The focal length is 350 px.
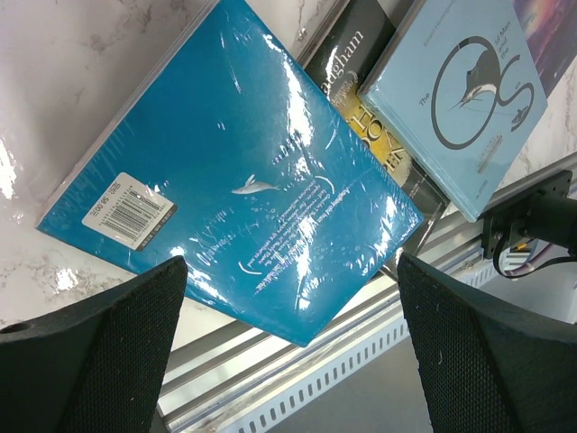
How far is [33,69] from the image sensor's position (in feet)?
0.560

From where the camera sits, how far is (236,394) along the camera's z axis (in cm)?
31.0

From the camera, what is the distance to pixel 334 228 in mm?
250

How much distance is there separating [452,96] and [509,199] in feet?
0.769

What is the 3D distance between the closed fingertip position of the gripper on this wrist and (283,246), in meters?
0.090

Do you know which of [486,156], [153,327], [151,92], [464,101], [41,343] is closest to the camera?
[41,343]

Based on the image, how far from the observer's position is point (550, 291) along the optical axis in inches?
25.69

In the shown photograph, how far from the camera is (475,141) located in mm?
326

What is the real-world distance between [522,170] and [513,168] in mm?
25

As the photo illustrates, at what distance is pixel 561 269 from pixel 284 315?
626 mm

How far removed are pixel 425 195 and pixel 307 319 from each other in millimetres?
162

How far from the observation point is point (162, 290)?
0.406 ft

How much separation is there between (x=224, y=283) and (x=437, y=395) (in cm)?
15.3

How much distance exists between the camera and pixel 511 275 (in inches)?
20.19

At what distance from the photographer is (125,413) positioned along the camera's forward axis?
9.7cm

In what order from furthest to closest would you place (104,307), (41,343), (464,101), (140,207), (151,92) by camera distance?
(464,101) > (140,207) > (151,92) > (104,307) > (41,343)

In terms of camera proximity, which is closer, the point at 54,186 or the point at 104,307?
the point at 104,307

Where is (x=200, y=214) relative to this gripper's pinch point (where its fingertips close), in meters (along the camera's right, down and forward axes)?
(-0.052, -0.021, 0.054)

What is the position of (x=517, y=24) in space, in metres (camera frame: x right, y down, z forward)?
(0.193, -0.167, 0.301)

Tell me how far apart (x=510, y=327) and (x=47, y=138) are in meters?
0.215

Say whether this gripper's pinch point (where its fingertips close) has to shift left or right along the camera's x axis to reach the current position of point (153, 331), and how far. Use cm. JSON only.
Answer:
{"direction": "left", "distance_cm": 4.4}

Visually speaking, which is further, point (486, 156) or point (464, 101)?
point (486, 156)

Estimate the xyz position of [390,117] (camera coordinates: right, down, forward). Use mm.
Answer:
(72, -75, 262)

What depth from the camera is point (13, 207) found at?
0.184 metres

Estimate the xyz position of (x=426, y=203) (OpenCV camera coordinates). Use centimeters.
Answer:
(12.8, -1.4, 33.8)

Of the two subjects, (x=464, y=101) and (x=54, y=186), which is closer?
(x=54, y=186)

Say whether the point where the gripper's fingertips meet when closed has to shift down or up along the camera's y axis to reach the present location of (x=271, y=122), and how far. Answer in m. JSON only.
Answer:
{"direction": "up", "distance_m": 0.072}
